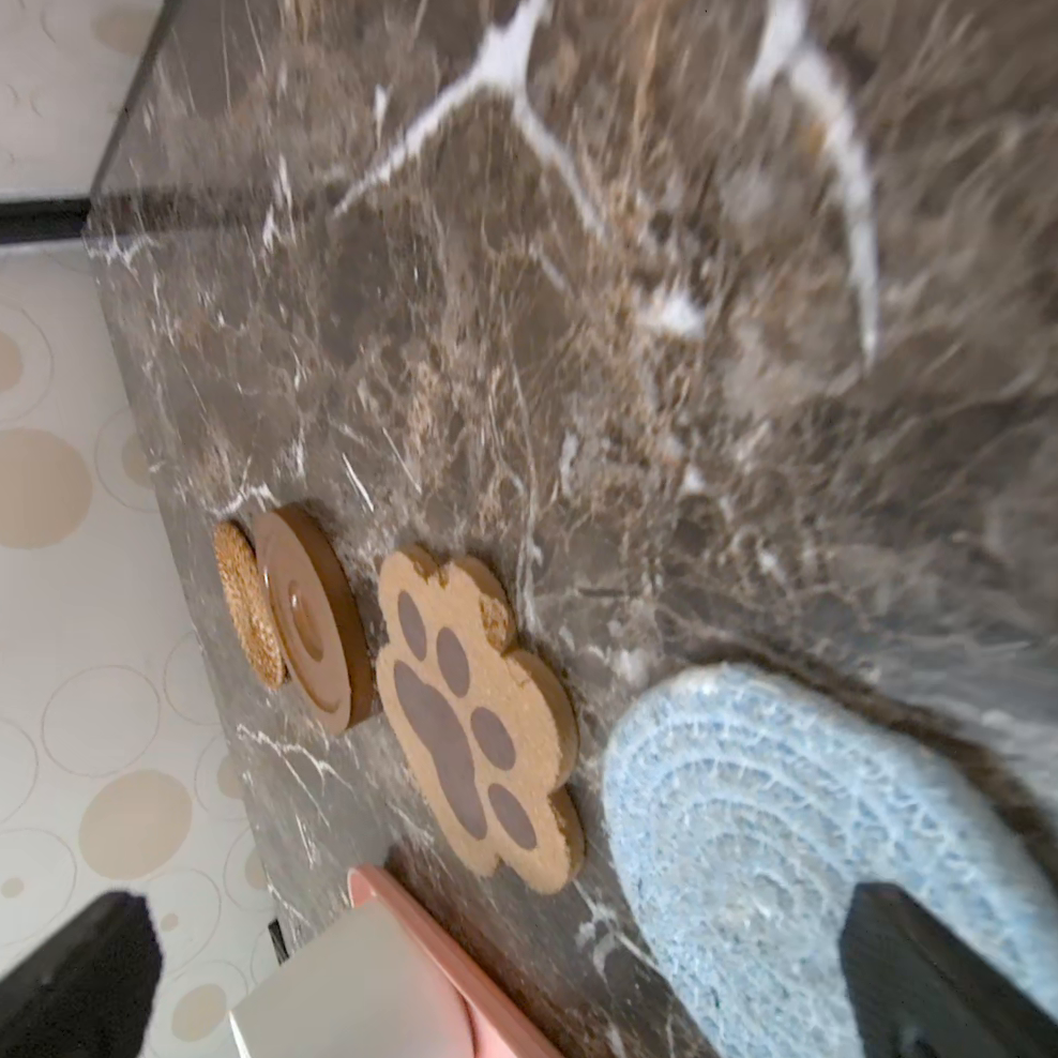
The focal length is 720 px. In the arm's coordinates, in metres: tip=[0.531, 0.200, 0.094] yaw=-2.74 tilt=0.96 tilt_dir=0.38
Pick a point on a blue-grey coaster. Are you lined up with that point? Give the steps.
Blue-grey coaster: pixel (769, 804)
Going straight down, the gripper lands at: (800, 713)
Offset right in the image ≈ -0.002 m
Offset up in the image ≈ -0.023 m
Image right, in the arm's axes = (cos(yaw), sin(yaw)) = (cos(-2.74), sin(-2.74)) = (-0.920, -0.391)
Image up, in the arm's axes = (-sin(yaw), cos(yaw)) = (0.391, -0.920)
Move = offset right · image right + offset up · image up = -0.002 · (-0.920, -0.391) + (-0.023) · (0.391, -0.920) = (-0.007, 0.022) m
Goal = tip + move = (0.531, 0.200) + (-0.007, 0.022) = (0.524, 0.222) m
Distance to move = √((-0.007)² + 0.022²) = 0.023 m
Lined up (within 0.02 m)? 0.023 ≥ 0.02, so no
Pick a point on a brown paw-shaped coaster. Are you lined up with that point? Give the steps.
Brown paw-shaped coaster: pixel (475, 701)
Going straight down, the gripper lands at: (800, 713)
Offset right in the image ≈ -0.103 m
Offset up in the image ≈ -0.065 m
Image right, in the arm's axes = (cos(yaw), sin(yaw)) = (cos(-2.74), sin(-2.74)) = (-0.920, -0.391)
Image up, in the arm's axes = (-sin(yaw), cos(yaw)) = (0.391, -0.920)
Move = offset right · image right + offset up · image up = -0.103 · (-0.920, -0.391) + (-0.065) · (0.391, -0.920) = (0.069, 0.100) m
Goal = tip + move = (0.531, 0.200) + (0.069, 0.100) = (0.600, 0.300) m
Distance to move = √(0.069² + 0.100²) = 0.121 m
Lined up (within 0.02 m)? 0.121 ≥ 0.02, so no
